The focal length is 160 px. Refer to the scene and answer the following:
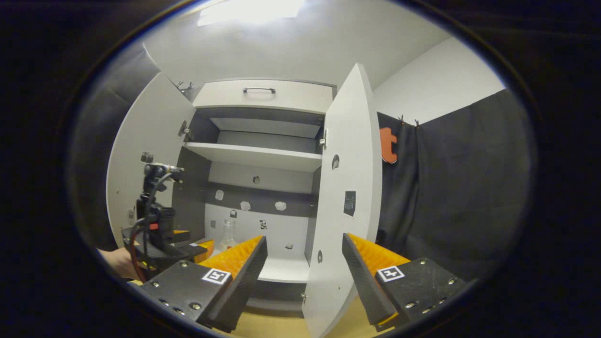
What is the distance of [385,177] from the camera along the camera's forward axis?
838mm

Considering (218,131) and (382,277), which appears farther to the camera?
(218,131)

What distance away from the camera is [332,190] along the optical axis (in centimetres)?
30.0

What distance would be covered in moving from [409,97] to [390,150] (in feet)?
4.105

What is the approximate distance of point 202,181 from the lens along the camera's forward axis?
1.835ft

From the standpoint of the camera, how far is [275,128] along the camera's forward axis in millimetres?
622

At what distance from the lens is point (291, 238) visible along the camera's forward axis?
0.624 metres

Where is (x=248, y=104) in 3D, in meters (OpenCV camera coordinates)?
(-0.167, -0.237, 0.432)

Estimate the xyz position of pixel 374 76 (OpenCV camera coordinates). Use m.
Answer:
(1.208, -1.753, 1.877)

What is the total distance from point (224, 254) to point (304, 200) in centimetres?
58.2

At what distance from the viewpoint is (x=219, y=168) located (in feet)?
2.096

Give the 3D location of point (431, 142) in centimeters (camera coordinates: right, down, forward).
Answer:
(96.8, -23.6, 81.4)

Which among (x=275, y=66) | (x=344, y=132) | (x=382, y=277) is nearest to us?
(x=382, y=277)

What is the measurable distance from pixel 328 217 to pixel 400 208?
769mm

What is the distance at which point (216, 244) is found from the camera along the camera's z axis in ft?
1.810

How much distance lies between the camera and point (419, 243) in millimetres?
647

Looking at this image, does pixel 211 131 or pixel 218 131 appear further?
pixel 218 131

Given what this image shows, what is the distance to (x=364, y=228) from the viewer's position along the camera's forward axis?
15.5 centimetres

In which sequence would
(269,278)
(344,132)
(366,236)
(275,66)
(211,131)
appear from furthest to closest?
(275,66) > (211,131) > (269,278) > (344,132) > (366,236)

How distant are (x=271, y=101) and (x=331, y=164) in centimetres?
30.7

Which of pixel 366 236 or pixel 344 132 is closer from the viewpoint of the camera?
pixel 366 236

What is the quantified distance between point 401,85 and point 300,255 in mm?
2467

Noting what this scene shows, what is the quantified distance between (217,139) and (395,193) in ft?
3.505
